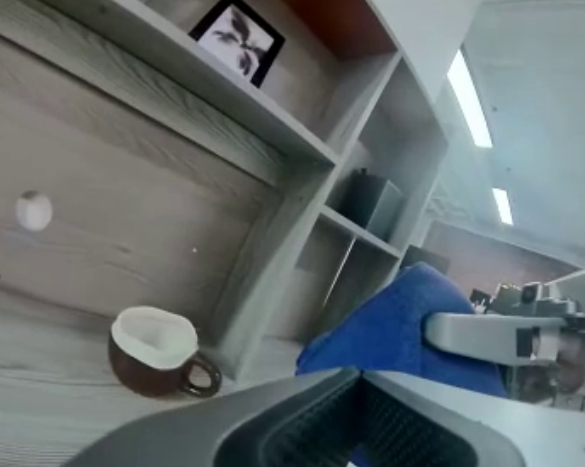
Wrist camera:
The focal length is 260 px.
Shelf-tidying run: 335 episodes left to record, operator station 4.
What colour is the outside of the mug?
The outside of the mug is dark brown.

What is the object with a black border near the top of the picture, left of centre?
It is a framed black-and-white picture.

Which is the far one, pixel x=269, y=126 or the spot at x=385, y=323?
Pixel x=269, y=126

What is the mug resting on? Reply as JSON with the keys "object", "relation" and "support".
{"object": "mug", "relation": "on", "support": "wooden shelf"}

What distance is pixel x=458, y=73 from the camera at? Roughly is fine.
Approximately 148 centimetres

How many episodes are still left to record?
There are 335 episodes left to record.

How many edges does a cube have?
A cube has 12 edges.

